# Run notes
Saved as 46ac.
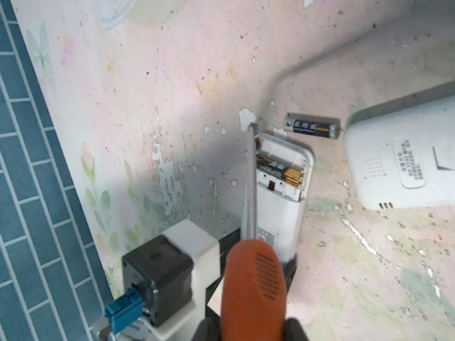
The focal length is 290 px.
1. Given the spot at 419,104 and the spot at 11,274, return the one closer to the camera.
The spot at 419,104.
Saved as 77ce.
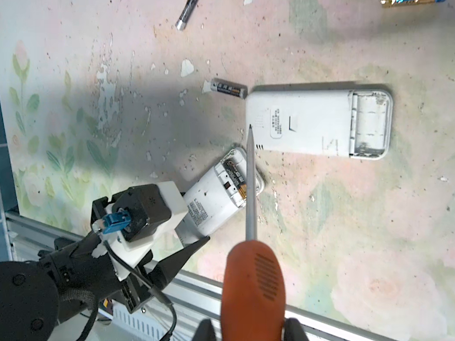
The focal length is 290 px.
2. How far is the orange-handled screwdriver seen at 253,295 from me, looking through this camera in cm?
8.7 centimeters.
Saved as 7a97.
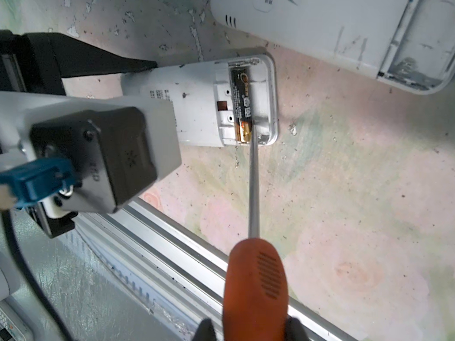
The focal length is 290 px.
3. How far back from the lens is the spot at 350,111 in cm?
16.3 centimeters.
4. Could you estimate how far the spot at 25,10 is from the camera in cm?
30.1 centimeters.
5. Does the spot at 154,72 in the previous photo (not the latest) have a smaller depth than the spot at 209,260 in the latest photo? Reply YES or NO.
NO.
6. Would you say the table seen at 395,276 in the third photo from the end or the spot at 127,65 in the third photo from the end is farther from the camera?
The spot at 127,65 in the third photo from the end.
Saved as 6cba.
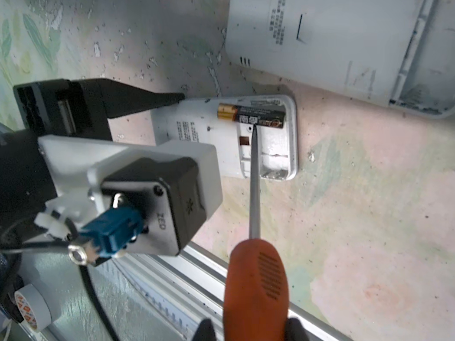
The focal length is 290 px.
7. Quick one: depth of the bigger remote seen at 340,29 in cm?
14.3 centimeters.
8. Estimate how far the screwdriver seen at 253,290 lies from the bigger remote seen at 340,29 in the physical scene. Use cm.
12.4 centimeters.
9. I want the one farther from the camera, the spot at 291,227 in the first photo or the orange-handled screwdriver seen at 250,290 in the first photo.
The spot at 291,227 in the first photo.
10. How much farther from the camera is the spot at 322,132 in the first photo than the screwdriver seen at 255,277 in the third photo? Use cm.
11.1 centimeters.
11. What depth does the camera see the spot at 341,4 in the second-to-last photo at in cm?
13.6 centimeters.
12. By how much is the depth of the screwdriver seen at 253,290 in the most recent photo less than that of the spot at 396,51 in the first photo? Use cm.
7.7 centimeters.
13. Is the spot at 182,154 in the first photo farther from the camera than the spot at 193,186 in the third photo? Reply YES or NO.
YES.
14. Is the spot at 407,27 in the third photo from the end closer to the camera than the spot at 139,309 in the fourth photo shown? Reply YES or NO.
YES.
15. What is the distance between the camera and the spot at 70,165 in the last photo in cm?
15.1 centimeters.
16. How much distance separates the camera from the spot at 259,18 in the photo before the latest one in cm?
16.0 centimeters.
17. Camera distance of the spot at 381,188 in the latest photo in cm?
17.1 centimeters.
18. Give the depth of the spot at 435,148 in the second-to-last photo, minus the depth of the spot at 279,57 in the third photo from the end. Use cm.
-13.5 centimeters.
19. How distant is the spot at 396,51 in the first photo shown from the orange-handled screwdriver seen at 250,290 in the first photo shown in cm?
15.5 centimeters.
